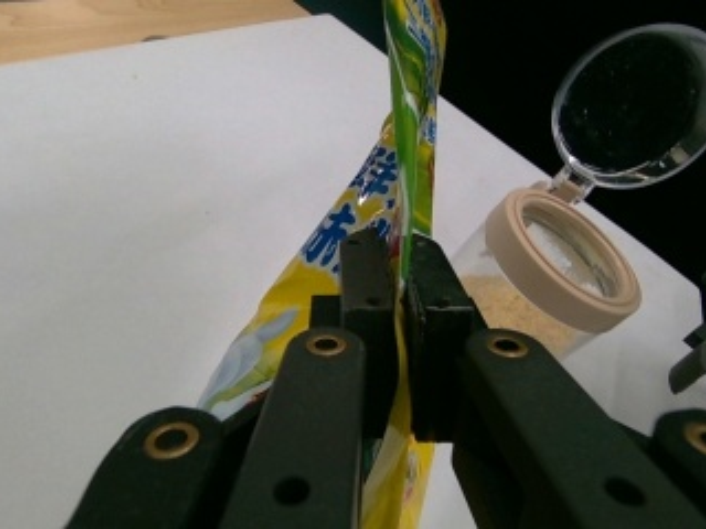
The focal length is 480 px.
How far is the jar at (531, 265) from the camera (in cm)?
21.6
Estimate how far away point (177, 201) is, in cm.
26.5
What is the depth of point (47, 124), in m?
0.261
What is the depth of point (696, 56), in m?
0.224
